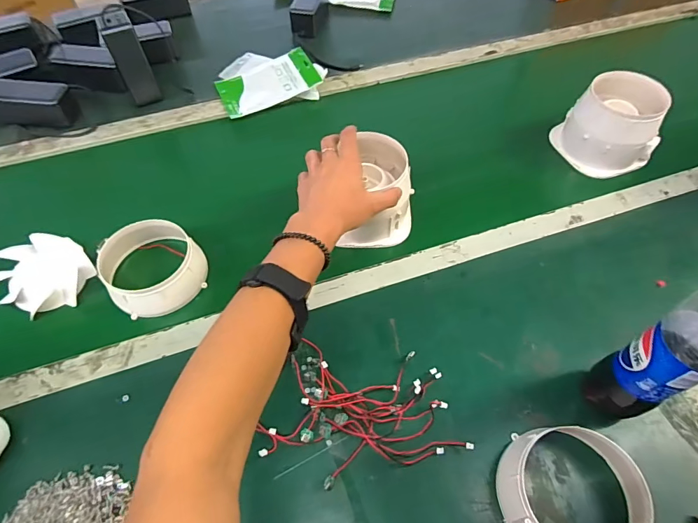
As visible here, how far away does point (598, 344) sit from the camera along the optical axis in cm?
47.4

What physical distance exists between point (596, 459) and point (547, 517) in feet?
0.273

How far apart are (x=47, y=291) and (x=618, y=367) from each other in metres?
0.656

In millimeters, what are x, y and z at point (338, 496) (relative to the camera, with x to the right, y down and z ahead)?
(-10, 234, 381)

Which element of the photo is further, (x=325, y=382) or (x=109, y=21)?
(x=109, y=21)

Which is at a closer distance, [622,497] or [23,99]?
[622,497]

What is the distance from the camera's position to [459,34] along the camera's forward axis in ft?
3.383

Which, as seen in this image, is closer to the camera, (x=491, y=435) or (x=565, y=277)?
(x=491, y=435)

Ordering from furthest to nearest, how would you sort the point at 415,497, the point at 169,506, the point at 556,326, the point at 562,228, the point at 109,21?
the point at 109,21, the point at 562,228, the point at 556,326, the point at 415,497, the point at 169,506

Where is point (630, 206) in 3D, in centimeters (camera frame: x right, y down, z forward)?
(43.6, -8.1, 63.0)

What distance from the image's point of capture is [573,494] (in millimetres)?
380

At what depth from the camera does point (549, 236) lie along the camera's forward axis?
57.9cm

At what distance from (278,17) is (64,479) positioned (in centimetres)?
101.1

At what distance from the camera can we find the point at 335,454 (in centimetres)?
40.1

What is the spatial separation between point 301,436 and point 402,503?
4.76 inches

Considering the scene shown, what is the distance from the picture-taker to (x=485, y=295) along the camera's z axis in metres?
0.522

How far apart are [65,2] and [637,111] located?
204.8 centimetres

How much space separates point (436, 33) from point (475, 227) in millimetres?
508

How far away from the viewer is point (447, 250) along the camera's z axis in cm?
57.0

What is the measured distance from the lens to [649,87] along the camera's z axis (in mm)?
638

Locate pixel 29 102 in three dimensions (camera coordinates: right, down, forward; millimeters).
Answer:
(-509, -249, 673)

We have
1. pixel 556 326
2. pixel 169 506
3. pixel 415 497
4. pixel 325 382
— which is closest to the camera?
pixel 169 506

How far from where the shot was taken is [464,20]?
1030 millimetres
